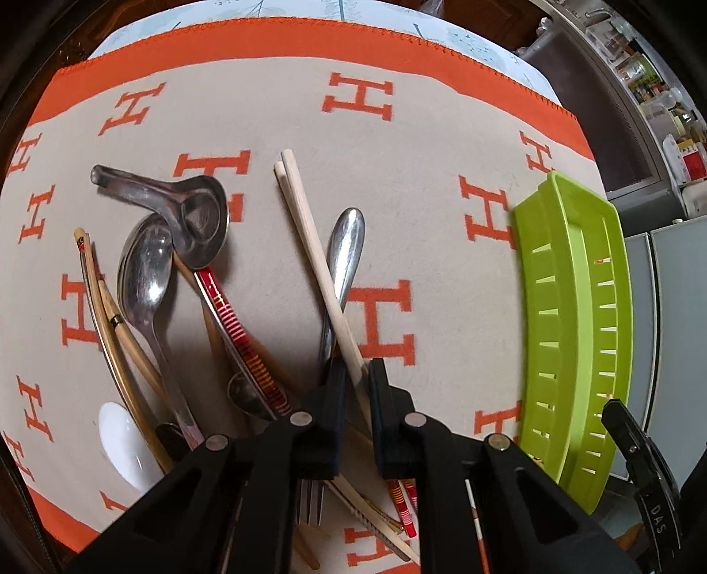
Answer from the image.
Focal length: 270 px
What depth would a depth sensor at the camera report for pixel (410, 147)?
Answer:
about 152 mm
How far does the camera sit from pixel (229, 144)?
Answer:
about 128 mm
I'd like to know the distance between pixel (229, 144) and pixel (468, 258).
Answer:
about 158 mm
Pixel (468, 258) — depth?
Answer:
about 153 mm
